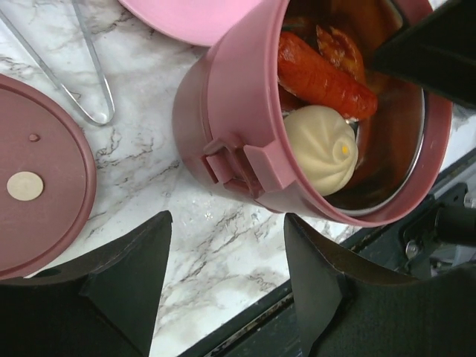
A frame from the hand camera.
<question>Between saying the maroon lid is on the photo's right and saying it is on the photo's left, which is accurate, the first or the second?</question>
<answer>the second</answer>
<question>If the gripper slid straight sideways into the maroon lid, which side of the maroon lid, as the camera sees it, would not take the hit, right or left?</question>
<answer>left</answer>
